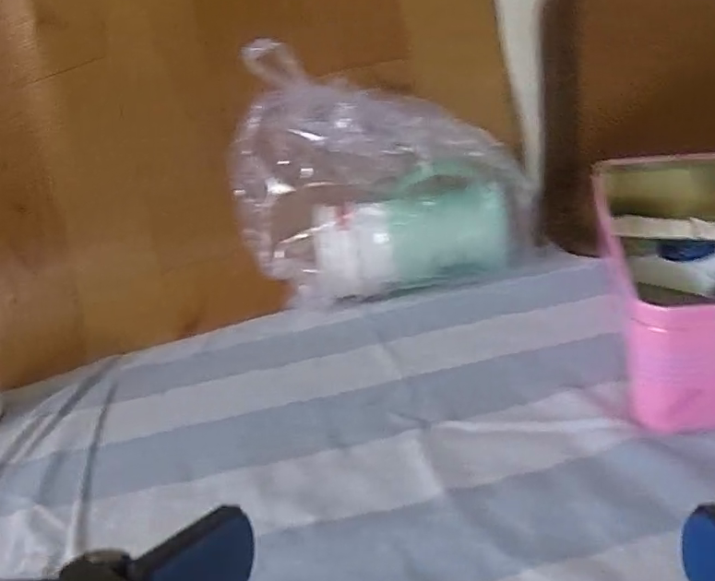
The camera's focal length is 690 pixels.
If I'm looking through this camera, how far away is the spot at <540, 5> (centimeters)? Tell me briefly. It's roughly 58.2 cm from the lens.
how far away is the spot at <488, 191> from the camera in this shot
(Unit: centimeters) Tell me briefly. Depth: 53.3 cm.
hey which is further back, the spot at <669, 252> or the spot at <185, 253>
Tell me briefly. The spot at <185, 253> is the farther one.
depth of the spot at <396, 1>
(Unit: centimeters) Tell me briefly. About 57.5 cm.
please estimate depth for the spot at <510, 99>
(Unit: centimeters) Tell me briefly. Its depth is about 61.6 cm.
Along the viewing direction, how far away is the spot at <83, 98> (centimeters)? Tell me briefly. 57.0 cm.
